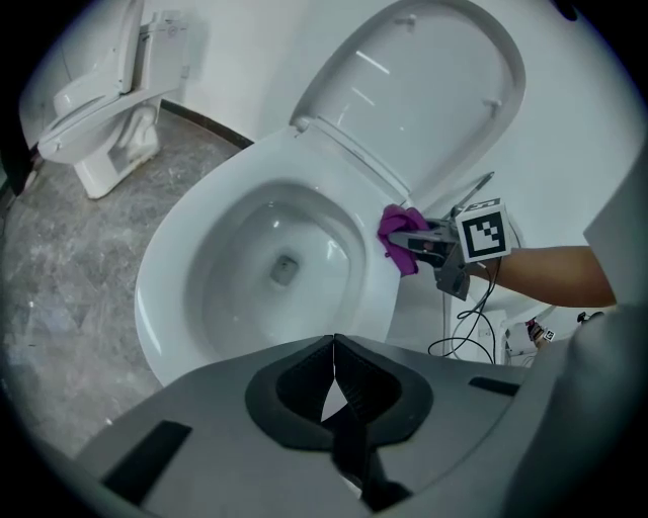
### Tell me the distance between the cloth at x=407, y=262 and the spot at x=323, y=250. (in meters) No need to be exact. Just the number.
0.24

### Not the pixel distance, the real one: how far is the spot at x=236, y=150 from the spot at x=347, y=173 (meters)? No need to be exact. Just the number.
0.90

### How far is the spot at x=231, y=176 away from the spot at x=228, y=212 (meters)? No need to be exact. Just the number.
0.06

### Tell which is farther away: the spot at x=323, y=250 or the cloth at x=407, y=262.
spot at x=323, y=250

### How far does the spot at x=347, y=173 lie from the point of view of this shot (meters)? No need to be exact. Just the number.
0.33

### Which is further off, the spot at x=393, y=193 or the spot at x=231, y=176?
spot at x=393, y=193

